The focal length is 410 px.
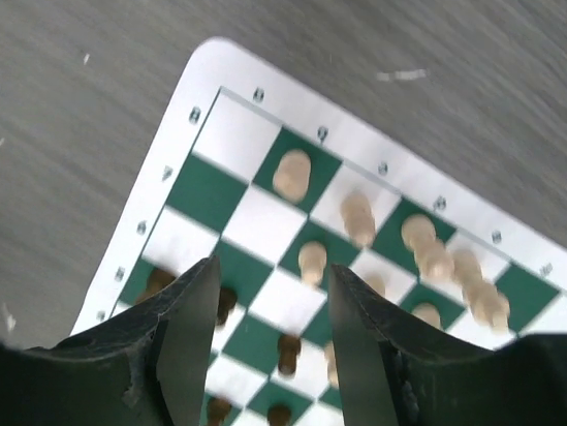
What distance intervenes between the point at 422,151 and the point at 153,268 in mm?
168

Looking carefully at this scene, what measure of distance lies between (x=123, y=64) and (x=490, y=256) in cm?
22.1

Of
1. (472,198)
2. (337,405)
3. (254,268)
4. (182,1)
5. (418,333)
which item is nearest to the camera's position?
(418,333)

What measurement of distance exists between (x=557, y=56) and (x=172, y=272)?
0.753ft

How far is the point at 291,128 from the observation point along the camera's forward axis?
0.685 feet

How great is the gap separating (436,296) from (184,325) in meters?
0.18

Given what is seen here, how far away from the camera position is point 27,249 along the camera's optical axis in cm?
24.9

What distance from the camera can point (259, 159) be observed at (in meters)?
0.22

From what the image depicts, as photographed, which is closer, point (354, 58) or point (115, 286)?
point (354, 58)

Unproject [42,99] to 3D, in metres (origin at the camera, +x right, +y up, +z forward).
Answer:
(-0.129, 0.060, 0.214)

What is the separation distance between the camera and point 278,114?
0.21 meters

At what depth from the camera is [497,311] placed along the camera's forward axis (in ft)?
0.59

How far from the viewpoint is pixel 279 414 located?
0.27 m

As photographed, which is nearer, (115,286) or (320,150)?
(320,150)

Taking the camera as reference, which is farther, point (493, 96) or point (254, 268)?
point (254, 268)

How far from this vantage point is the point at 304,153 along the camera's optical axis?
21.2 cm

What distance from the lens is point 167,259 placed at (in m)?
0.24

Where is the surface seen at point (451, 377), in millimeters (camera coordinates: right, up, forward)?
(20, -19, 46)

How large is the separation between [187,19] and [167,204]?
0.10 meters

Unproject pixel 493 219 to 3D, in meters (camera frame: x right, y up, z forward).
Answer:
(0.113, -0.004, 0.218)

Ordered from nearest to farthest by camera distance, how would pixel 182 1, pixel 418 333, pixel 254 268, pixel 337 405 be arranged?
pixel 418 333 → pixel 182 1 → pixel 254 268 → pixel 337 405

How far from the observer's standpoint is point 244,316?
0.25 metres

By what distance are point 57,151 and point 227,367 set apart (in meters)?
0.17
